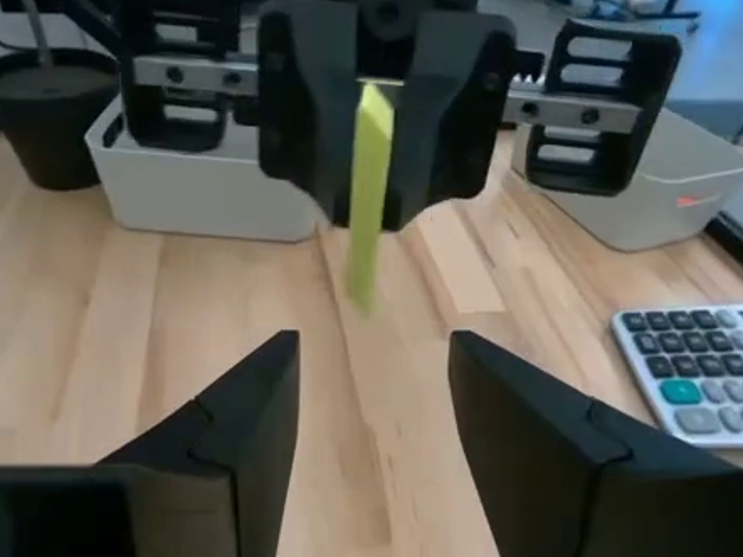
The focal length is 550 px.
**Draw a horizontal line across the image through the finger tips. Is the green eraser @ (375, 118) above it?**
yes

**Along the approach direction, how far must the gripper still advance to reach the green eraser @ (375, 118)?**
11 millimeters

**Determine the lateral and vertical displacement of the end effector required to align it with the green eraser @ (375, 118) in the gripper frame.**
left 3 millimeters / up 44 millimeters

